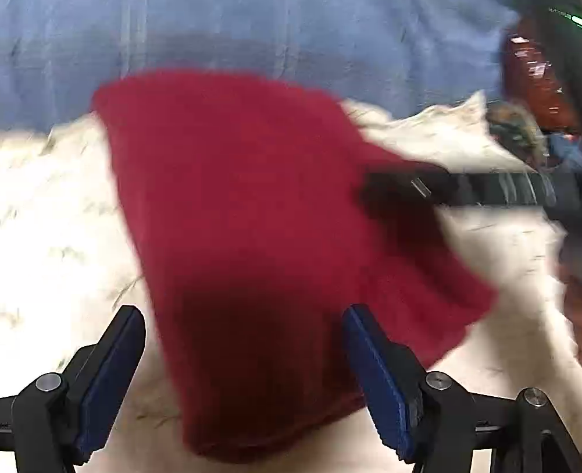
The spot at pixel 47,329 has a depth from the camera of 0.162 m.
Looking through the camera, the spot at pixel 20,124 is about 0.246 m away.
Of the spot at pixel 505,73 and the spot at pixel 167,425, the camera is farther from the spot at pixel 505,73.
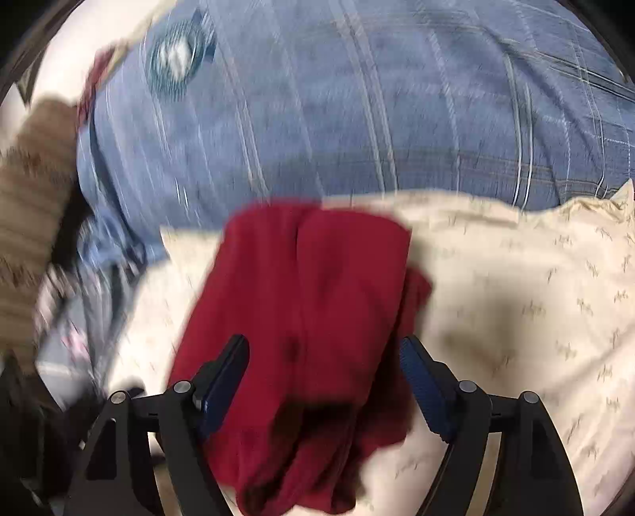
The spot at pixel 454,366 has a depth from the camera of 0.138 m.
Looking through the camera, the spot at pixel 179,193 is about 0.345 m away.
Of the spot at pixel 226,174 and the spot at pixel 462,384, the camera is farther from the spot at pixel 226,174.
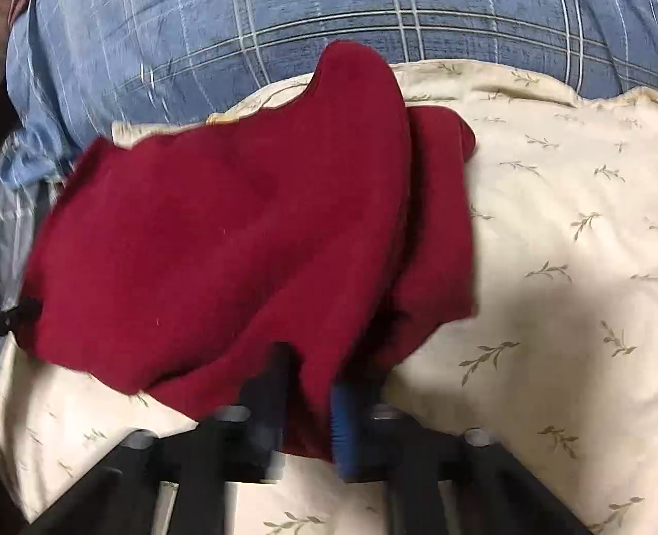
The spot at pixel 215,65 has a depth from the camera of 0.292 m.
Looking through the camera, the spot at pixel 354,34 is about 0.246 m away.
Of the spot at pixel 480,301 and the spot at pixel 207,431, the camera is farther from the spot at pixel 480,301.
